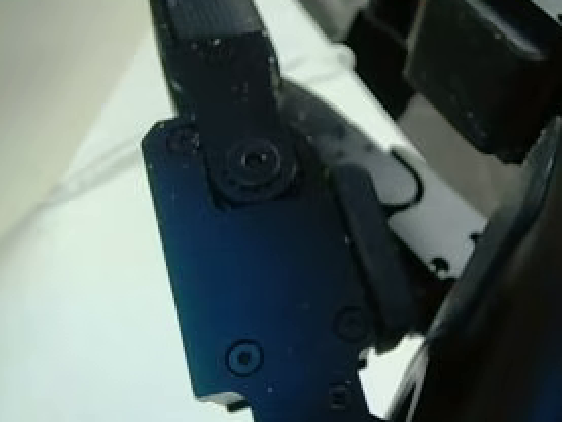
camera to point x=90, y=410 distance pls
0.273 m

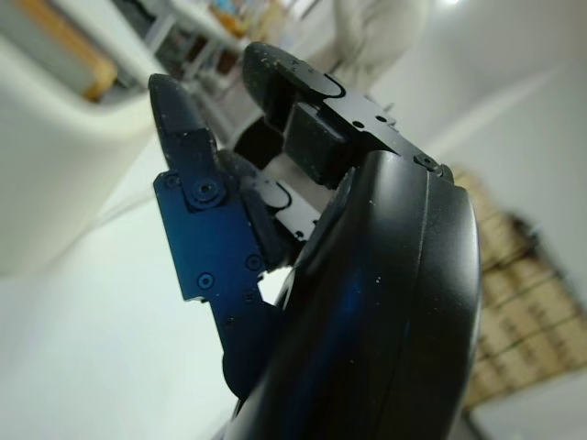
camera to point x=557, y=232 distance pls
2.557 m

